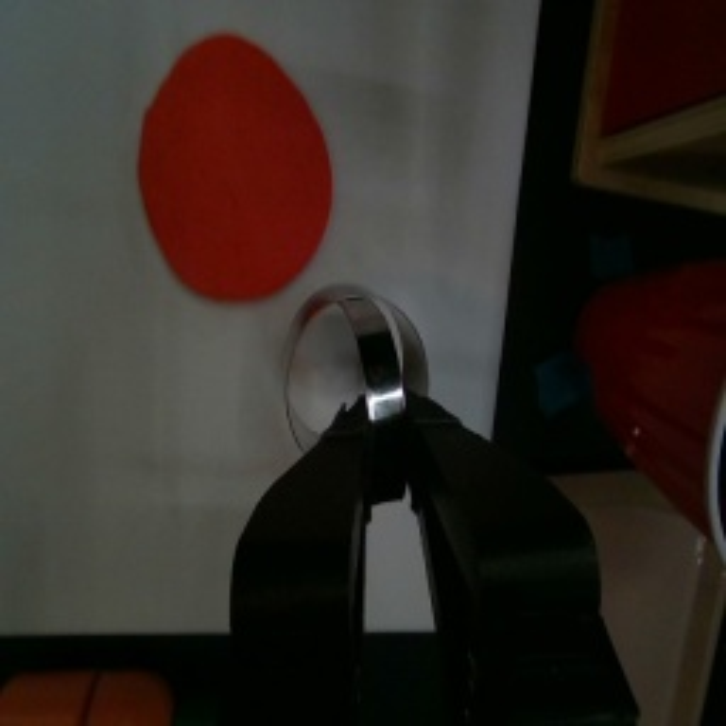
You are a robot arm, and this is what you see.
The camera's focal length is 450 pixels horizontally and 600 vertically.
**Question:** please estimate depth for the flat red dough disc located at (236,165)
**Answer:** 22.0 cm.

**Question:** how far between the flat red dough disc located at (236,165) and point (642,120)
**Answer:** 19.5 cm.

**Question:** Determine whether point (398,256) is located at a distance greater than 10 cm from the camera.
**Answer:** Yes.

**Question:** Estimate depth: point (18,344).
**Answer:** 21.6 cm.

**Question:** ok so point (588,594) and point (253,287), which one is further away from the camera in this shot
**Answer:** Point (253,287).

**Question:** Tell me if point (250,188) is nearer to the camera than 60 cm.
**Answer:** Yes.

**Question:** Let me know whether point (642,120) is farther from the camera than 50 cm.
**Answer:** No.

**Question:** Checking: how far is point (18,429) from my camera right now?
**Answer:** 22.1 cm.

